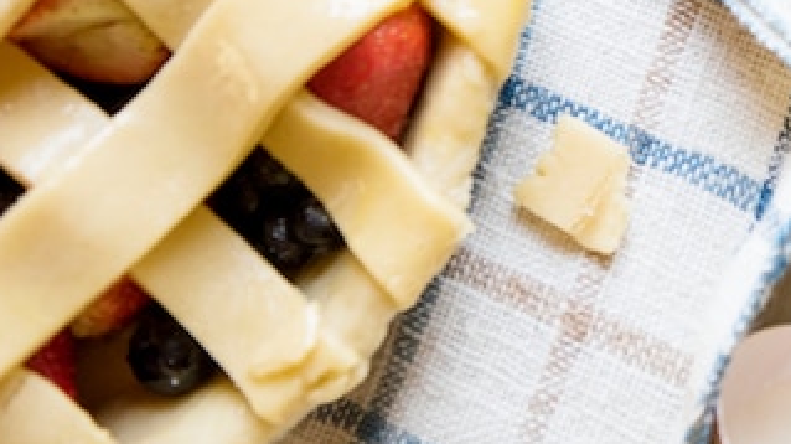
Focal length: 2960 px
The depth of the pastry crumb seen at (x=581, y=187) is 24.7 inches.
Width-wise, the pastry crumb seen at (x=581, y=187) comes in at 0.9 inches.
